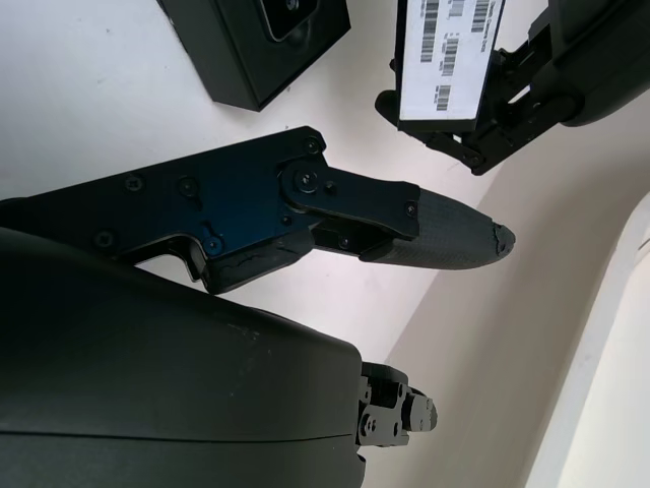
Taking depth into account, pixel (x=372, y=297) and pixel (x=586, y=331) are 0.318 meters apart.
Along the camera's viewing axis, pixel (x=42, y=90) is 0.162 meters out.
From the camera's viewpoint, the farther of pixel (x=469, y=410) and pixel (x=163, y=148) is pixel (x=469, y=410).
Pixel (x=595, y=337) appears at a camera distance of 0.560 meters.
Out of pixel (x=586, y=331) and pixel (x=260, y=37), closest to the camera is pixel (x=260, y=37).
The z-distance from the camera to pixel (x=372, y=297) is 0.526 meters.
